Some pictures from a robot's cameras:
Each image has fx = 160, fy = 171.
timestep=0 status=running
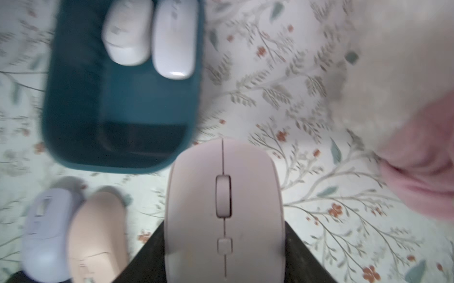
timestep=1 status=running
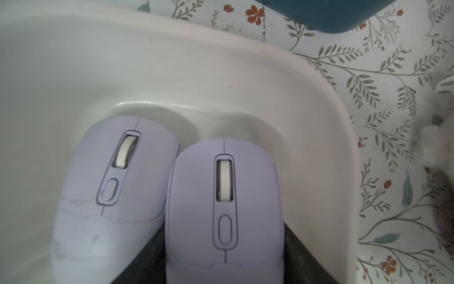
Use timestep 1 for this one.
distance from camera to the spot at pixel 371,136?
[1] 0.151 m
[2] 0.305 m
1
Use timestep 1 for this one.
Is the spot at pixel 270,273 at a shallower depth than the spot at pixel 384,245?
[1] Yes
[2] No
1
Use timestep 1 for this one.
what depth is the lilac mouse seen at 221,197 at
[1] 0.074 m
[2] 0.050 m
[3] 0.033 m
1
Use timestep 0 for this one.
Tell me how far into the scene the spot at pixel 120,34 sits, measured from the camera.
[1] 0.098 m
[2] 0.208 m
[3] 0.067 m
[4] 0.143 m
2
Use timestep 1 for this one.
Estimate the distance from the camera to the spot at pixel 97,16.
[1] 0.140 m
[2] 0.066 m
2
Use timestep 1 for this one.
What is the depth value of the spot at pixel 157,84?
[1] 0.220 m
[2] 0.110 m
2
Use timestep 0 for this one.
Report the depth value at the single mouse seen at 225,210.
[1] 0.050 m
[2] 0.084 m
2
